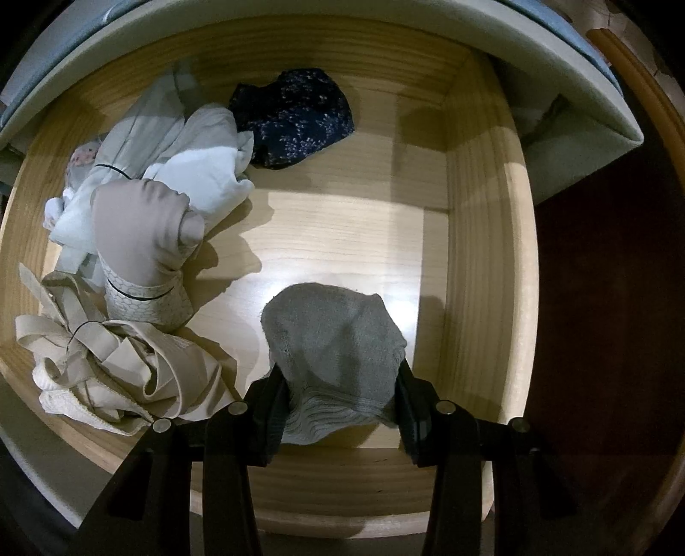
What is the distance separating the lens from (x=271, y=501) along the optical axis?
0.270 feet

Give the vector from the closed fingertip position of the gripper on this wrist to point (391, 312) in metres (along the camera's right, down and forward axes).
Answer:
(0.028, -0.023, 0.025)

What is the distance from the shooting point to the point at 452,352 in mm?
139

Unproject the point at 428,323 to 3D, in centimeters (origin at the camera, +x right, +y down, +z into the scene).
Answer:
(5.4, 2.1, 15.5)

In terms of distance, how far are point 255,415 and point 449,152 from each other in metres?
0.197

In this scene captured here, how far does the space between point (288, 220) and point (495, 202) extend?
0.384 feet

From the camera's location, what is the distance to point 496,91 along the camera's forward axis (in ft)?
0.326

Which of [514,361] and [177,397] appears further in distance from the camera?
[177,397]

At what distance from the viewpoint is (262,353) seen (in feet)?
0.484

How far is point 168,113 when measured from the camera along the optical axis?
0.120m

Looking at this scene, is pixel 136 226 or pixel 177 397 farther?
pixel 177 397

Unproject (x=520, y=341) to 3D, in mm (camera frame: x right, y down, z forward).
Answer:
(71, 21, 86)

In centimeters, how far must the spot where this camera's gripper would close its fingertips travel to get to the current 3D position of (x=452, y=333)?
6.6

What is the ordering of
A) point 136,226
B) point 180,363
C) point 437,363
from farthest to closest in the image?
1. point 437,363
2. point 180,363
3. point 136,226

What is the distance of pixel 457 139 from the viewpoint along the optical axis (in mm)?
147

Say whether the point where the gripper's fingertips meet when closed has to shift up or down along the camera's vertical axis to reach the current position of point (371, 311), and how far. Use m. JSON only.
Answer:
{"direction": "up", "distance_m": 0.028}

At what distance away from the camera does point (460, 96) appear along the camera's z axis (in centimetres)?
13.4

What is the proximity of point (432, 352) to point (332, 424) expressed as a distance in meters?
0.087

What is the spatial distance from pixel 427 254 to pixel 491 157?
73 millimetres

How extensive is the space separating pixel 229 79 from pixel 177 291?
18.5cm

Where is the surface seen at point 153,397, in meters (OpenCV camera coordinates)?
(-0.092, 0.053, 0.097)

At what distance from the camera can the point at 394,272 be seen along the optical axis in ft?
0.514

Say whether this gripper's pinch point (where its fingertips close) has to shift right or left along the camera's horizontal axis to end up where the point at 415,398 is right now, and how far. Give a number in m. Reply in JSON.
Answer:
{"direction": "right", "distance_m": 0.023}

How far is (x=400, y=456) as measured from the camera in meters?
0.136

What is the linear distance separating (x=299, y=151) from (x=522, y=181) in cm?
12.2

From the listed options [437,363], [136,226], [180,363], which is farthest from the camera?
[437,363]

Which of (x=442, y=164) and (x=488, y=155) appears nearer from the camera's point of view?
(x=488, y=155)
